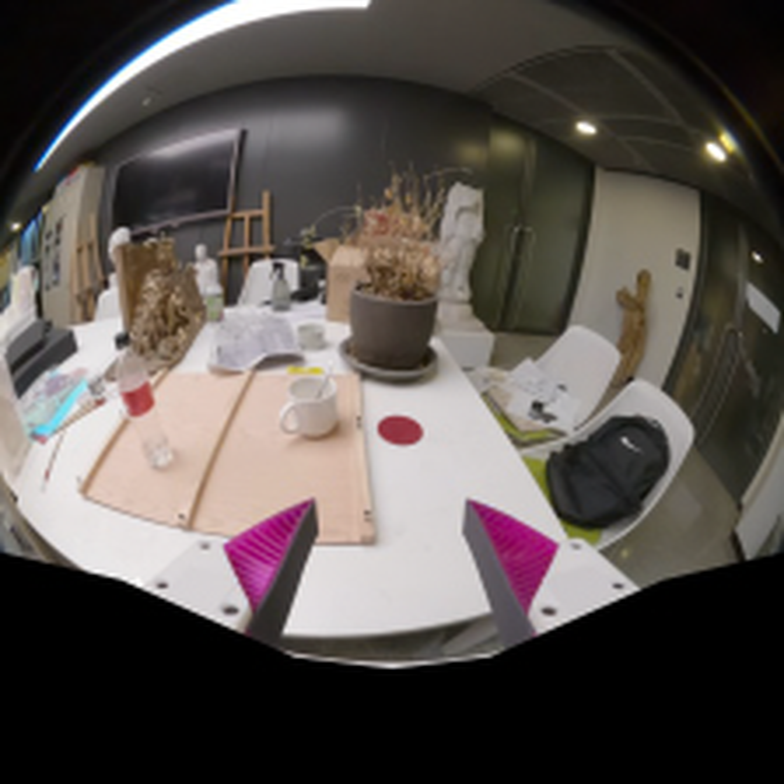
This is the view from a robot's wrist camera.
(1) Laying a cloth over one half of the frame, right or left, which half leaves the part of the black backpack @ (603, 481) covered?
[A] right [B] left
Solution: A
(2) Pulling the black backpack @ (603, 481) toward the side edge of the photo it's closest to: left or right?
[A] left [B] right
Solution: B
